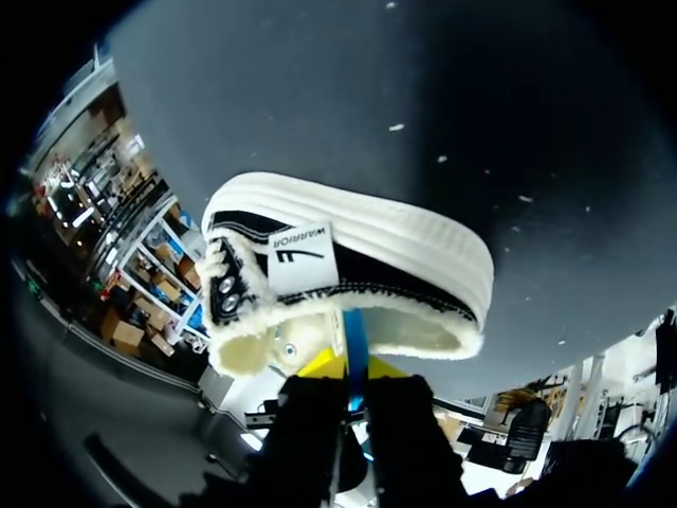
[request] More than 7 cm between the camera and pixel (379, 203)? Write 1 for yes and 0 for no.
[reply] 1
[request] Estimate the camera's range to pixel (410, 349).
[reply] Approximately 12.7 cm.
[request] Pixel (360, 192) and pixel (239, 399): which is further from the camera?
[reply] Pixel (239, 399).
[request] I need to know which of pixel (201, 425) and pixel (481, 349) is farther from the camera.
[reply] Pixel (201, 425).
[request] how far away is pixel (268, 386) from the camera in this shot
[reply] Approximately 340.0 cm.
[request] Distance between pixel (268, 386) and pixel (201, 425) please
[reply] Approximately 191.3 cm.
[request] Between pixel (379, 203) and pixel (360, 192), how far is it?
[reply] Approximately 1.4 cm.
